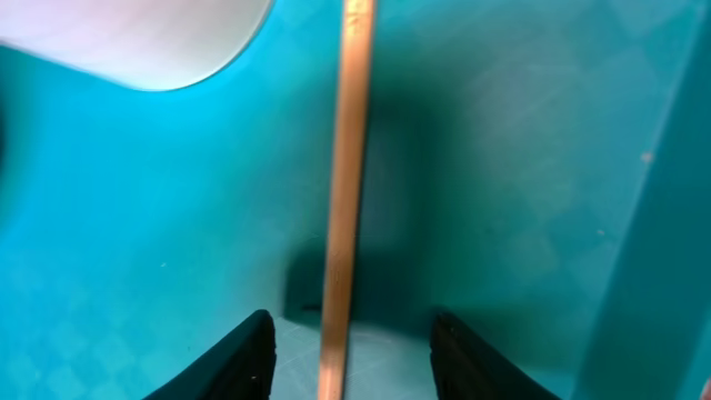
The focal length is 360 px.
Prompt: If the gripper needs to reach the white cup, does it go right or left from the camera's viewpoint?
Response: Left.

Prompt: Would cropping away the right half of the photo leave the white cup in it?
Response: Yes.

